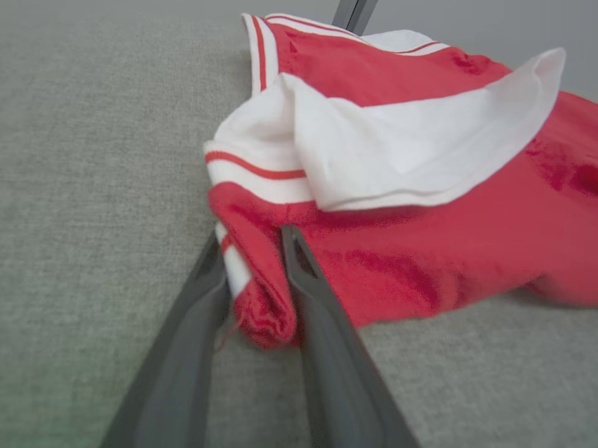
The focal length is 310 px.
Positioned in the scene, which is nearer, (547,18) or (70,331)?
(70,331)

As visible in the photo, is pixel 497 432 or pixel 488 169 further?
pixel 488 169

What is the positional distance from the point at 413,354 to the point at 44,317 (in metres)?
0.105

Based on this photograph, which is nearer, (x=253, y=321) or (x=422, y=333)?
(x=253, y=321)

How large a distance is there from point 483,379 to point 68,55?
0.735 ft

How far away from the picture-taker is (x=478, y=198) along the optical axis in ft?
0.453

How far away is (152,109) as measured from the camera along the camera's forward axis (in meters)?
0.128

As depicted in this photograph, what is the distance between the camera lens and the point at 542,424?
97 millimetres

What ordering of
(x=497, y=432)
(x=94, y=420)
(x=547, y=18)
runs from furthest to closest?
(x=547, y=18), (x=497, y=432), (x=94, y=420)

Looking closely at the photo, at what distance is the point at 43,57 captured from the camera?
0.133 m

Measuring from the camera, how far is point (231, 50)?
0.183 metres

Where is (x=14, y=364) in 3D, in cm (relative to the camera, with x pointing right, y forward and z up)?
(-6.8, 6.5, -3.4)

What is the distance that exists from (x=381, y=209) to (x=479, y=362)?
57mm

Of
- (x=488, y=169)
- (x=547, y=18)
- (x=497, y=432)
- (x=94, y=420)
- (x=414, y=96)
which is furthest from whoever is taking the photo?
(x=547, y=18)

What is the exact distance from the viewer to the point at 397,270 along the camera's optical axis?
0.341 ft

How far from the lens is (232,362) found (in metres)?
0.080

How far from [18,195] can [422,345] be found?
13.8cm

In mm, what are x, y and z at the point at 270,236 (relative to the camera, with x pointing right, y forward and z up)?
(-9, 97, -4)

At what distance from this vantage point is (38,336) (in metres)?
0.069

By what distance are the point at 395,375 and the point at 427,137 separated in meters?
0.096

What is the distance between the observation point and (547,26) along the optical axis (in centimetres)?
57.5

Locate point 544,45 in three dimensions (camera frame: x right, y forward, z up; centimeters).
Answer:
(47.3, 60.7, 34.5)

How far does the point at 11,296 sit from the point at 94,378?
33mm
